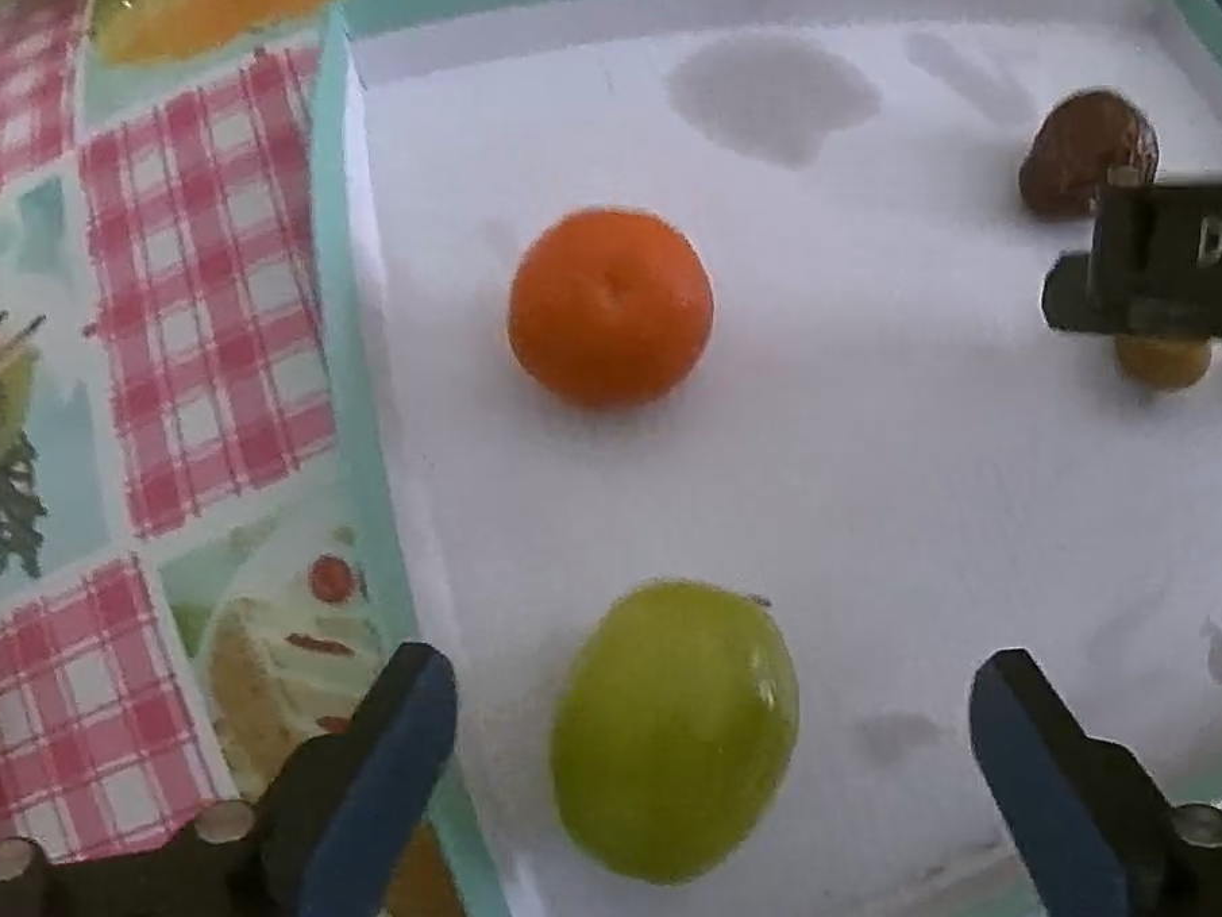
If the robot picked up the green pear-like fruit near (x=673, y=739), it would carry it to the dark brown fruit near (x=1093, y=135) by moving it to the right in the frame.
Since the dark brown fruit near (x=1093, y=135) won't move, the tiny orange fruit near (x=612, y=300) must go to the right in the image to meet it.
the dark brown fruit near (x=1093, y=135) is the destination; in depth from the camera, the green pear-like fruit near (x=673, y=739) goes farther
Considering only the image's vertical axis, the way the tiny orange fruit near (x=612, y=300) lies from the green pear-like fruit near (x=673, y=739) is up.
